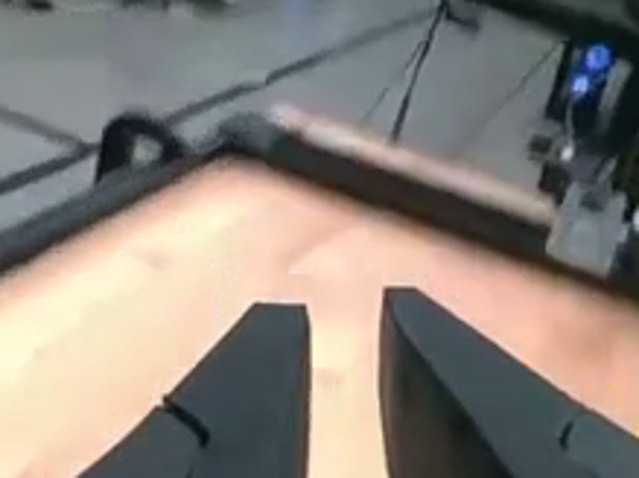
Find which of pixel <500, 470> and pixel <112, 51> lies farther from the camera.
Answer: pixel <112, 51>
Could you work out the distance between pixel <500, 470> and pixel <366, 359> in cm? Round it.
Answer: 54
Of the two, pixel <299, 450> and pixel <459, 252>, which one is farther back?
Answer: pixel <459, 252>
Depth estimate for pixel <45, 228>, please. Report lengths in cm. Round it.
Answer: 63
What's the straight distance from pixel <112, 51> over to pixel <45, 228> in cm? Round it.
Answer: 388
